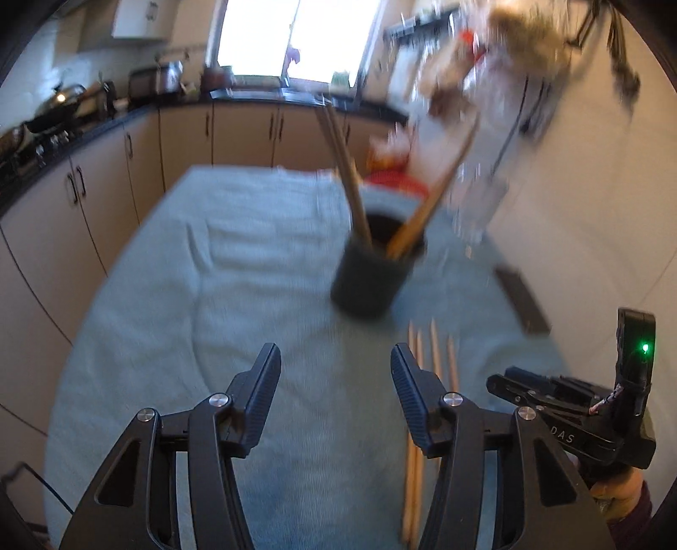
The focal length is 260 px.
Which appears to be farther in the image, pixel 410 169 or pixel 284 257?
pixel 410 169

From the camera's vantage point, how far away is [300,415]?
0.20 m

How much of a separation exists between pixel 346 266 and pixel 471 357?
194mm

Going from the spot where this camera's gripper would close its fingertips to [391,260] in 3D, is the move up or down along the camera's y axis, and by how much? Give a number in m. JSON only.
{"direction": "up", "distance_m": 0.053}

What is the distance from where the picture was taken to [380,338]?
27.9cm

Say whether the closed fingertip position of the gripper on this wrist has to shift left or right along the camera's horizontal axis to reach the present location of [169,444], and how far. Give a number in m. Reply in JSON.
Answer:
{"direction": "left", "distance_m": 0.055}

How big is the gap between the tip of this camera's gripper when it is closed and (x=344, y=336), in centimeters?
14.3

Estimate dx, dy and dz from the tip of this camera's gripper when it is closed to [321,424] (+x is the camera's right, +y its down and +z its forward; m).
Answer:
(-0.013, 0.087, 0.067)

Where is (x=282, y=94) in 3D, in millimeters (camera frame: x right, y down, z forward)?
(-317, -1103, 1224)

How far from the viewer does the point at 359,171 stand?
1444 millimetres

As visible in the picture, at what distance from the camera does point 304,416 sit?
0.20 meters

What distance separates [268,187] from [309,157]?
1.04 meters

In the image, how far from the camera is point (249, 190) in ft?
1.46

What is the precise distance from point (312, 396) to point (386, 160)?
1220 mm

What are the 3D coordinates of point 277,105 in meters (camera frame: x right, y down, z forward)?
(-0.309, -0.927, 1.117)

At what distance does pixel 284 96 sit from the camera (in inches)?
46.54

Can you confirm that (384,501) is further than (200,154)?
No

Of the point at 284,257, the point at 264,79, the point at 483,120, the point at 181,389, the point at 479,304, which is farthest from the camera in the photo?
the point at 264,79

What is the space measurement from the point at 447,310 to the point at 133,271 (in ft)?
1.38

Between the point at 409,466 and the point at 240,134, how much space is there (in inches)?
60.31

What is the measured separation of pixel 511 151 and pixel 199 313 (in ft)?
2.73

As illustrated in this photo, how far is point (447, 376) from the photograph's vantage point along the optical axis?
0.26m

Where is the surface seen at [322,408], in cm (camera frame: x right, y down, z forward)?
(-1.2, 11.1, 20.9)

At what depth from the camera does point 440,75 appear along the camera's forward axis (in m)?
0.69

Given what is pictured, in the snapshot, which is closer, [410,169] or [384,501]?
[384,501]

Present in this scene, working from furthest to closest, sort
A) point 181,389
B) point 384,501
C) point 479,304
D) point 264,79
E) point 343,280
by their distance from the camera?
1. point 264,79
2. point 479,304
3. point 343,280
4. point 181,389
5. point 384,501

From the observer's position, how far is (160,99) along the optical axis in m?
0.94
